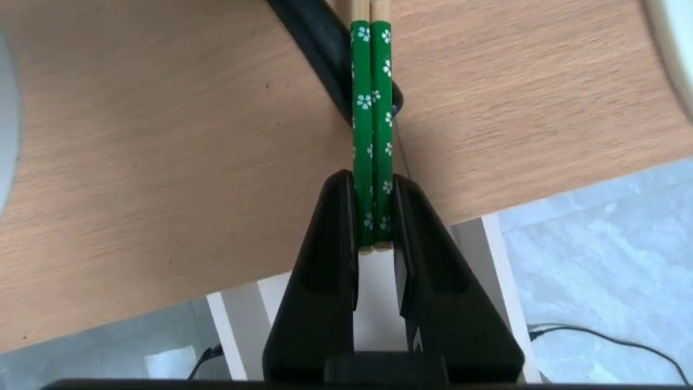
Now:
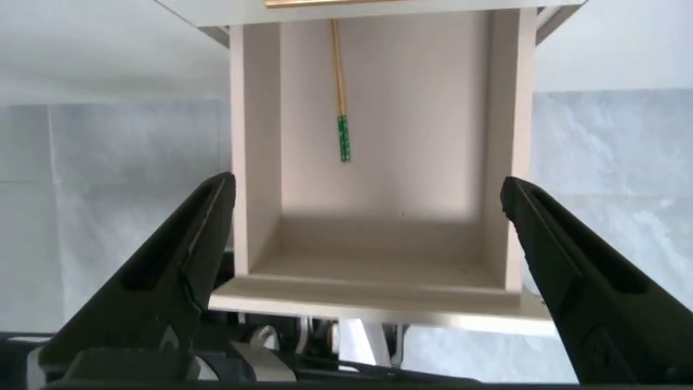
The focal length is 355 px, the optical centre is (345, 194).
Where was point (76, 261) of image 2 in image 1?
out of view
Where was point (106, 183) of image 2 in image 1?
[75, 357]
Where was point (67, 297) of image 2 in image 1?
out of view
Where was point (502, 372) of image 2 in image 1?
out of view
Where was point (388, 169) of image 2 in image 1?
[381, 289]
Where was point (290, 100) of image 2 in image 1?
hidden
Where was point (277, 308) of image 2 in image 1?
out of view
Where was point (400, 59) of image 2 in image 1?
hidden
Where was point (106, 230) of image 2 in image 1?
out of view
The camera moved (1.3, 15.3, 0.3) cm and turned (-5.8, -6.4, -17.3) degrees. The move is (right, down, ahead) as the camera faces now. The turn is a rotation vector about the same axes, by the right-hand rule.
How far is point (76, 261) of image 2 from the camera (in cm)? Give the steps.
Match in image 1: out of view, so can't triangulate
Estimated depth: about 112.3 cm
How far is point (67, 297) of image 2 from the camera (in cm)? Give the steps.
Match in image 1: out of view, so can't triangulate
Estimated depth: about 115.7 cm
